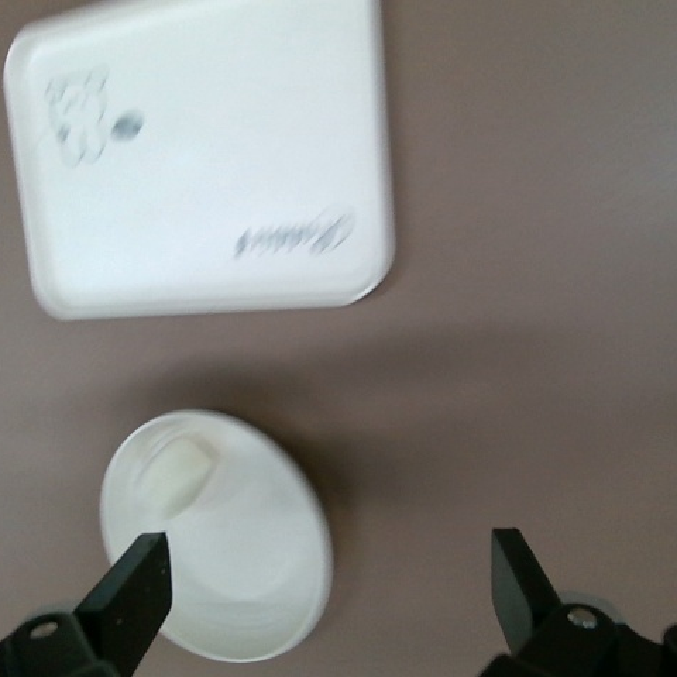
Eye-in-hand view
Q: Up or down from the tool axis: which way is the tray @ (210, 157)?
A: up
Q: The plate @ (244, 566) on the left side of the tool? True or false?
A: true
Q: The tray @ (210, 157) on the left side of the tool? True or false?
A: true
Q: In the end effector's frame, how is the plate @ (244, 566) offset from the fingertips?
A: 7.9 cm to the left, 13.6 cm down, 22.9 cm forward
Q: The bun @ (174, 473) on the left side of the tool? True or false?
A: true
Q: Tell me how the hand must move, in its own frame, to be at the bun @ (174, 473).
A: 13.2 cm to the left, 6.7 cm down, 23.8 cm forward
